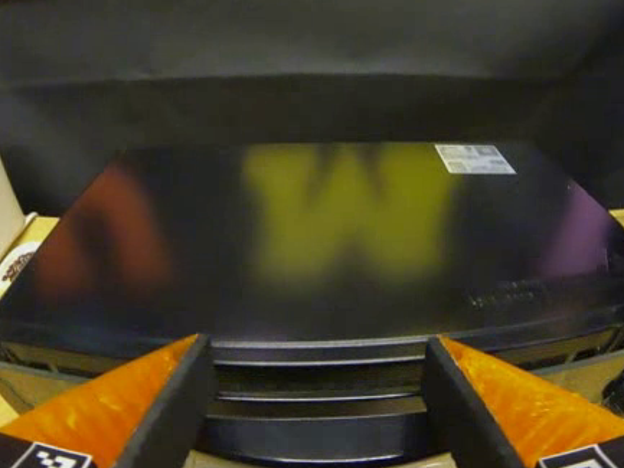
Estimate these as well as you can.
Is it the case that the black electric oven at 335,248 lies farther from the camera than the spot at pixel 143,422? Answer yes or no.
Yes
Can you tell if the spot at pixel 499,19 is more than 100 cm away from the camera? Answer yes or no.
No
